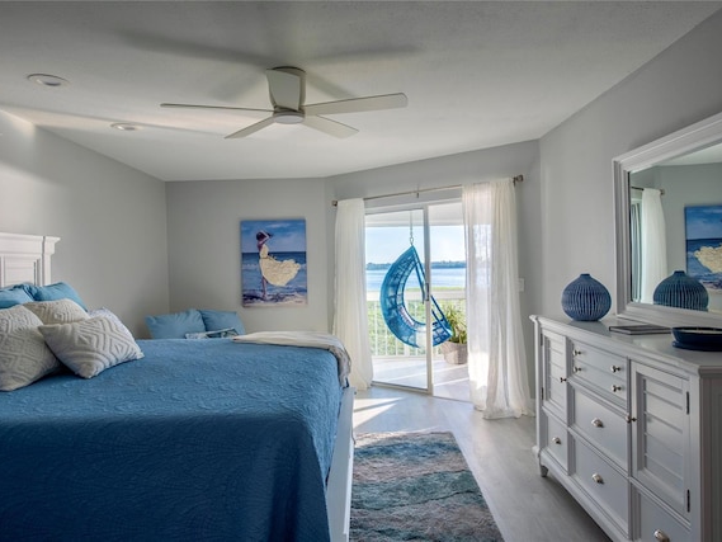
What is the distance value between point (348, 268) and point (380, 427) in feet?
5.80

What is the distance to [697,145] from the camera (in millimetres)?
2048

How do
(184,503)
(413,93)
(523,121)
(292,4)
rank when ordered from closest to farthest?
(184,503)
(292,4)
(413,93)
(523,121)

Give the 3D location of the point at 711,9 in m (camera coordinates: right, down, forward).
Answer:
(1.45, -1.08, 1.92)

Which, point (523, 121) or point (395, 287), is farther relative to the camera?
point (395, 287)

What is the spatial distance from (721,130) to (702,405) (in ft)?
3.82

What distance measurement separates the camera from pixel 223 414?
1.51 m

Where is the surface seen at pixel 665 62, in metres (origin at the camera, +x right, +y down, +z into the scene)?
(1.51, -1.03, 2.29)

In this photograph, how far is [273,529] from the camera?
1.42 meters

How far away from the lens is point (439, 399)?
4451 millimetres

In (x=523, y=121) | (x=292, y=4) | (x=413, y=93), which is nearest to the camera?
(x=292, y=4)

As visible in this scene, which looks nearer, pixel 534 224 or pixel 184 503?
pixel 184 503

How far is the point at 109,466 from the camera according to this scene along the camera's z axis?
1.40 meters

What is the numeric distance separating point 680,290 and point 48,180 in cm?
396

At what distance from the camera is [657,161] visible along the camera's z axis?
7.59ft

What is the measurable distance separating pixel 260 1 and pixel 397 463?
8.68 ft

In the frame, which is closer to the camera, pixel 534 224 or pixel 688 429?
pixel 688 429

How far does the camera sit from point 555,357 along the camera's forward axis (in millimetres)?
2604

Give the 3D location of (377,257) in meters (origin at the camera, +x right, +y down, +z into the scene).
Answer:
(0.18, -0.15, 4.94)

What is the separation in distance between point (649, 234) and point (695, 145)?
498 mm

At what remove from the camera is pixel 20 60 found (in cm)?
218

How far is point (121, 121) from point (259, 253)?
7.53 ft

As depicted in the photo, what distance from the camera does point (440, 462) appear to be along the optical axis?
2971mm
